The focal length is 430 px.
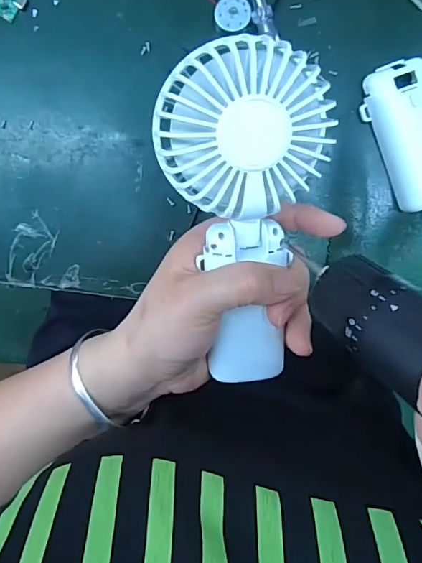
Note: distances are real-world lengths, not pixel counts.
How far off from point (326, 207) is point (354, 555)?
19.5 centimetres

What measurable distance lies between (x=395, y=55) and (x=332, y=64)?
0.04 m

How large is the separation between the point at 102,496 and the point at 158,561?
3.5 cm

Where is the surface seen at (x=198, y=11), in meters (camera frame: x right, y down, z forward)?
(-0.009, -0.185, 0.273)

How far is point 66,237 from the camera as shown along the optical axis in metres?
0.30

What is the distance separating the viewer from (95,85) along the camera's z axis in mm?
285

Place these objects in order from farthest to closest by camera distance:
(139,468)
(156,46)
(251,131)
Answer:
(156,46) → (139,468) → (251,131)

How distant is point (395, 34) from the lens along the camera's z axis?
10.98 inches

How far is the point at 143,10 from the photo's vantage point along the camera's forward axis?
274 millimetres

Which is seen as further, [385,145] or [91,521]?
[385,145]

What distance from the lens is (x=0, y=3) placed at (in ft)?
0.87

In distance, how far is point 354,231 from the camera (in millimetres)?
304

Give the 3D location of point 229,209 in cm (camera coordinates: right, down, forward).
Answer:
(0.8, -3.6, 20.8)

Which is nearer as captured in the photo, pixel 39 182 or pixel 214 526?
pixel 214 526

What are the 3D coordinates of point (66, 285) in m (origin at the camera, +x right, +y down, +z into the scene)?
(-0.107, 0.001, 0.309)

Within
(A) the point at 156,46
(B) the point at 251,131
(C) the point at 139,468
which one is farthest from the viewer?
(A) the point at 156,46

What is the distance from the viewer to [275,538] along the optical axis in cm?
21.0

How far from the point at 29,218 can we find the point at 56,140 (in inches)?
2.37

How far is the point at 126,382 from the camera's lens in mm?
248

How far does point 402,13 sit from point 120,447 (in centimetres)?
31.7

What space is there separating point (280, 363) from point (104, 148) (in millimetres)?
186

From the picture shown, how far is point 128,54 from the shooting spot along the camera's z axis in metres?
0.28

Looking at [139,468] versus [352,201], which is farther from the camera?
[352,201]
